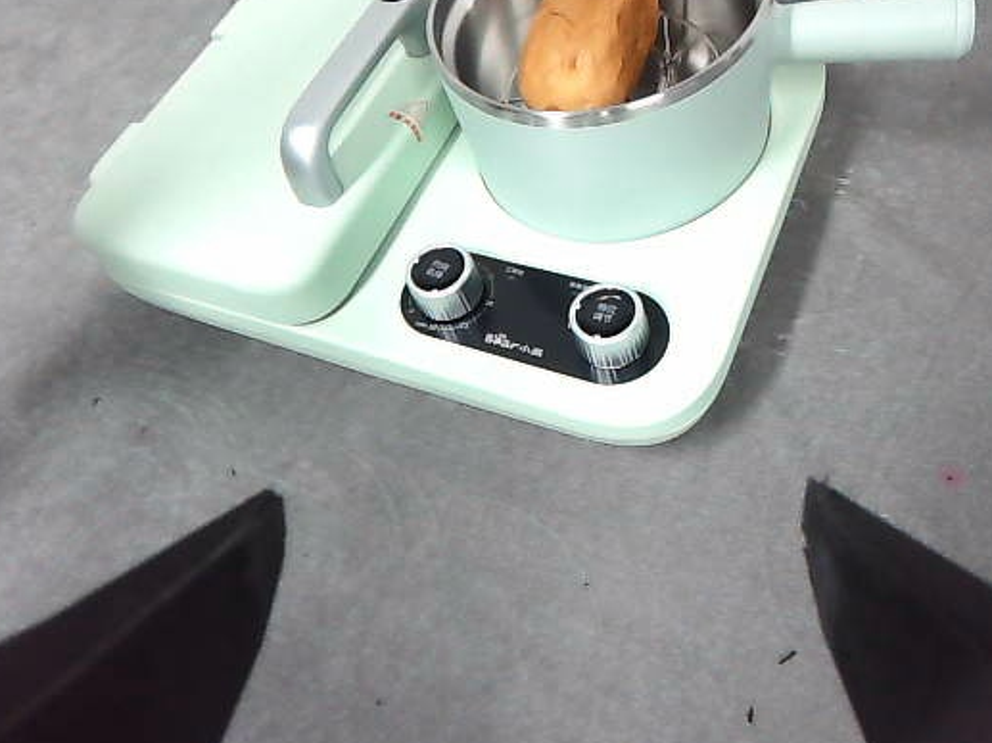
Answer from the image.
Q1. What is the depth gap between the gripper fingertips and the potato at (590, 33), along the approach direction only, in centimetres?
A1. ~29.5 cm

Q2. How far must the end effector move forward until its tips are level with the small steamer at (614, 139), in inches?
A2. ~10.0 in

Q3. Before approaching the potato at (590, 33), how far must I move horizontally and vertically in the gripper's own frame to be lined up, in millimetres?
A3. right by 20 mm, up by 47 mm

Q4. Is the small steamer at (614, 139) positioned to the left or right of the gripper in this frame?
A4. right

